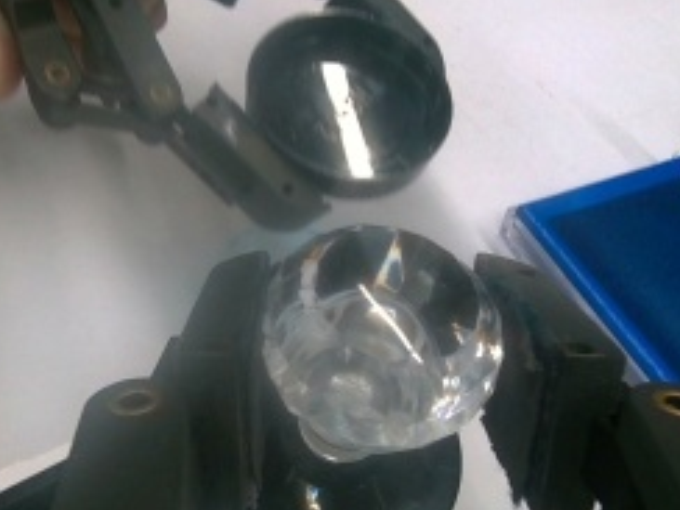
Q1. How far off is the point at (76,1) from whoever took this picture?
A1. Around 14.5 cm.

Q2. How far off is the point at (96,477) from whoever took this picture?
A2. Around 5.6 cm.

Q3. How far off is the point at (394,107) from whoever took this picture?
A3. Around 16.3 cm.

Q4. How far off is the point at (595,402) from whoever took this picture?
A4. Around 7.1 cm.

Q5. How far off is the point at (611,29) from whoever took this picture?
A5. Around 33.7 cm.

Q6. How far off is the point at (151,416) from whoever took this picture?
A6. Around 6.5 cm.

